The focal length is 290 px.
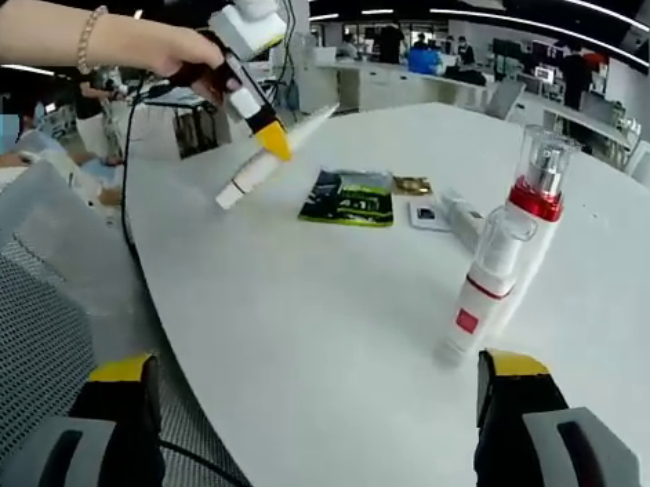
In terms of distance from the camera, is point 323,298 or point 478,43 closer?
point 323,298

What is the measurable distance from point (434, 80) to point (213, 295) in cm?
280.9

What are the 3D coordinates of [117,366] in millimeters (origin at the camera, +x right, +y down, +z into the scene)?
(-76, 47, 81)

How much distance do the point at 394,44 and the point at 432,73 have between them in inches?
80.14

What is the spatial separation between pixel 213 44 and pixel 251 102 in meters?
0.08

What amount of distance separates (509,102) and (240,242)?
6.703ft

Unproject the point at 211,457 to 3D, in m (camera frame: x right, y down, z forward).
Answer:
(-0.074, 0.145, 0.146)

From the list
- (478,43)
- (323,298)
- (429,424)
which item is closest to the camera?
(429,424)

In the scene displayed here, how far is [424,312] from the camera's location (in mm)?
240

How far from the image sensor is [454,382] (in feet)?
0.60

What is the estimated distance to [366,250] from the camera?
0.31 meters

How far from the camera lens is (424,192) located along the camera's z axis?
41.3 centimetres

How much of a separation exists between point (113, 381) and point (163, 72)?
0.31 m

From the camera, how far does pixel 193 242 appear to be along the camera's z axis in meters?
0.33

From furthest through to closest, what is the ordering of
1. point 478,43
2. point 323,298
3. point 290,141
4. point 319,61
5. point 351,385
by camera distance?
1. point 478,43
2. point 319,61
3. point 290,141
4. point 323,298
5. point 351,385

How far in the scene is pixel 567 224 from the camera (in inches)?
13.35

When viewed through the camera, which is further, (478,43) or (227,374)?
(478,43)

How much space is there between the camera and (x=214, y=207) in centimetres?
39.4

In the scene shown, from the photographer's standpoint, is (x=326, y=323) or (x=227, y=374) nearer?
(x=227, y=374)

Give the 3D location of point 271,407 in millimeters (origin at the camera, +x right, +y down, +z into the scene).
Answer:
(-36, 113, 175)

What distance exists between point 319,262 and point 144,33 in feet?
0.98

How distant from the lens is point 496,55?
4.01 metres

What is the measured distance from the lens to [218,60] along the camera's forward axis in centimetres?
24.0
